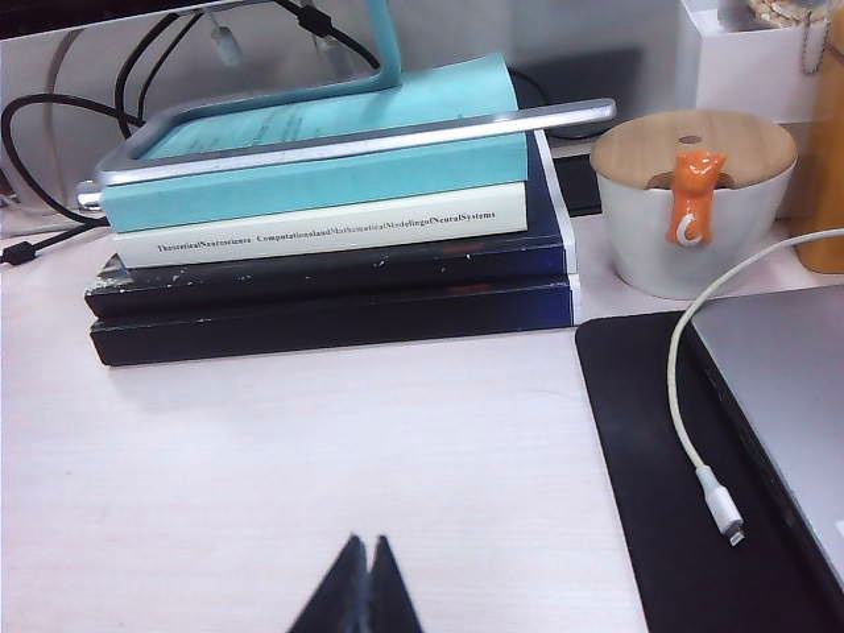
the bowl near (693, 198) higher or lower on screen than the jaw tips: higher
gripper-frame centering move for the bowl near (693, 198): right by 0.133 metres, down by 0.024 metres
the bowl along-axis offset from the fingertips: 0.222 metres
